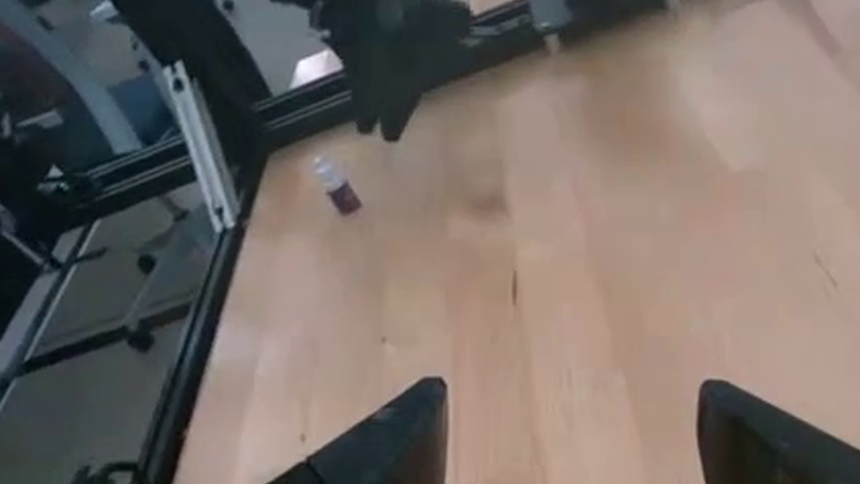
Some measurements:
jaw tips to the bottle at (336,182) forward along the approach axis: 41.6 cm
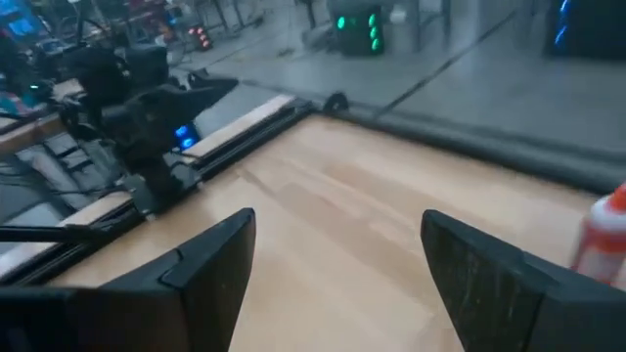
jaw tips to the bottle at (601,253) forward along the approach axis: 13.2 cm
